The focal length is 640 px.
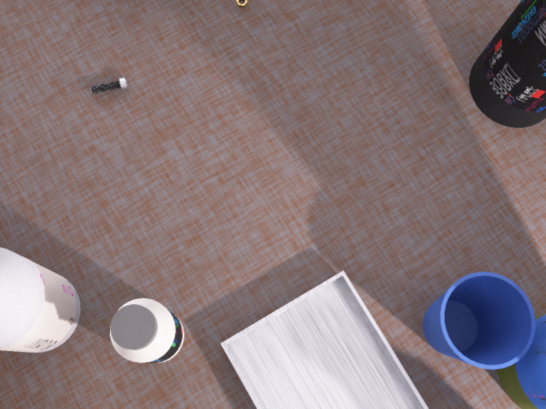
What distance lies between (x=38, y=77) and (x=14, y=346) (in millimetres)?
270

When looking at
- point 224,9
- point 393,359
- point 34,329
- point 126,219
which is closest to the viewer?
point 34,329

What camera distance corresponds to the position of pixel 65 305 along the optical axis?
504 mm

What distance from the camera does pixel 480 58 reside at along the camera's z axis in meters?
0.60

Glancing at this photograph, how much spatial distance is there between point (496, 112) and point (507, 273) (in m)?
0.15

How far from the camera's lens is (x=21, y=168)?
0.58 metres

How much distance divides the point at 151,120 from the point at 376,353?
29.4cm

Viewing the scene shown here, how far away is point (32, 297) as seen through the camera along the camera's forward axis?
0.43m

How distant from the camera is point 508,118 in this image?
0.60 meters

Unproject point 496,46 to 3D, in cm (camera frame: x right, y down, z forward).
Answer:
(19.5, -13.8, 55.5)

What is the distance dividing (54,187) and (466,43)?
420mm

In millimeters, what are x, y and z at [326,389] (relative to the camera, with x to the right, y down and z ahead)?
(45, 158, 543)

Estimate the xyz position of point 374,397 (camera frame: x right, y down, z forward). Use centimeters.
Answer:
(8.6, 16.4, 54.3)

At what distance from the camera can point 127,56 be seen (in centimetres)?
61.3

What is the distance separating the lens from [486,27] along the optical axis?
63.9cm

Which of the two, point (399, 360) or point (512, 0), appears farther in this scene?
point (512, 0)

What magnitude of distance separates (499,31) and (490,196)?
14.8 cm

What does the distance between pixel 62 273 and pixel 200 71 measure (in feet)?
0.75

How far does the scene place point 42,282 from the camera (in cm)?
45.3

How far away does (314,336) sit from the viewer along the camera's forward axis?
0.55 meters

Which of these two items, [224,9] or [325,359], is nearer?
[325,359]

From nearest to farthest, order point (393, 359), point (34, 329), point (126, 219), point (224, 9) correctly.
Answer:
point (34, 329) < point (393, 359) < point (126, 219) < point (224, 9)

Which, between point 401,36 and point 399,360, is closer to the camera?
point 399,360
